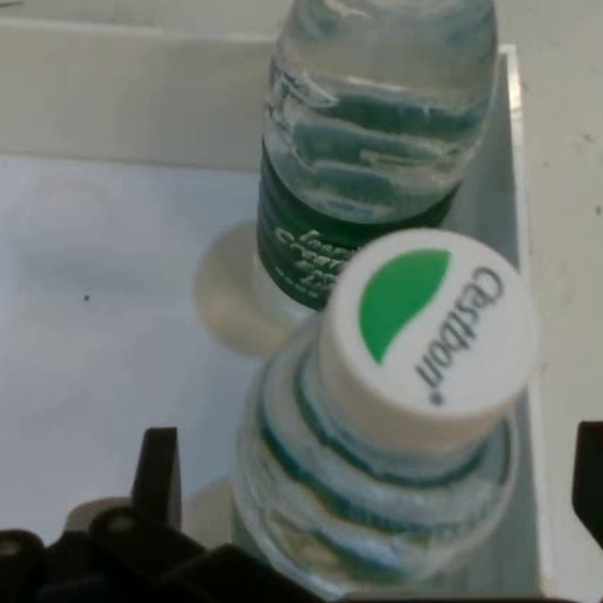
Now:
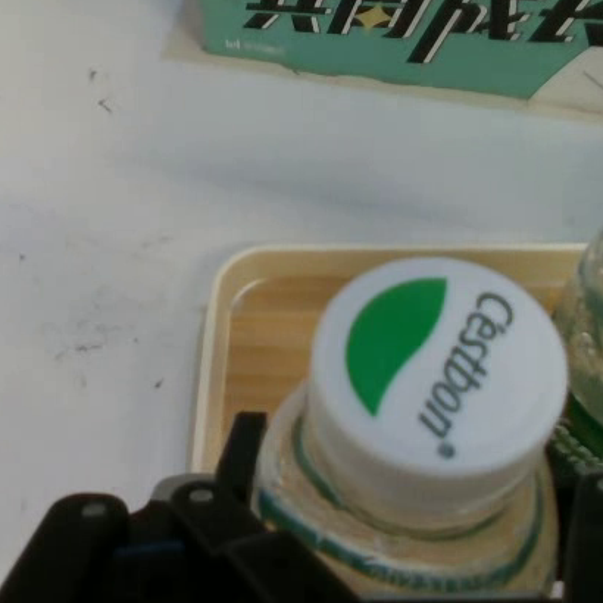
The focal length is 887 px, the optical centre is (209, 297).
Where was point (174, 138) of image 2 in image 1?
out of view
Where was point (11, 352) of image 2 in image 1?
out of view
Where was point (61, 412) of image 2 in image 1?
out of view
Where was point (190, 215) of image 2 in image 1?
out of view
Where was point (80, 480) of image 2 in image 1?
out of view
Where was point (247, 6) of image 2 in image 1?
out of view
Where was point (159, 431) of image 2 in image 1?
out of view
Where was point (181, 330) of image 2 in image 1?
out of view
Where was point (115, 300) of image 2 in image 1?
out of view
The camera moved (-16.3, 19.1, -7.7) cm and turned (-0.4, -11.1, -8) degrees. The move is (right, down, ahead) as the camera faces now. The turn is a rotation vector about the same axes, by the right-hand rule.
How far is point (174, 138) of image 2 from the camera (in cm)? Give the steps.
Match in image 1: out of view, so can't triangulate
Estimated depth ≈ 40.0 cm
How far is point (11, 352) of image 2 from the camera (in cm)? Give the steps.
Match in image 1: out of view, so can't triangulate
Estimated depth ≈ 36.3 cm
